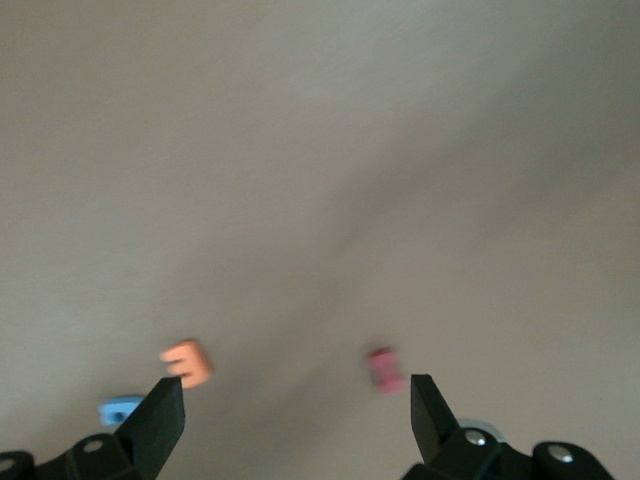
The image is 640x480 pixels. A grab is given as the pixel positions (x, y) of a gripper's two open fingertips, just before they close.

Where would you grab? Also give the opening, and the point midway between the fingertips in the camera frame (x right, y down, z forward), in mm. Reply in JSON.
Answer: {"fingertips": [[173, 377], [210, 338]], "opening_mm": 42, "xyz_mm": [-95, 85, 281]}

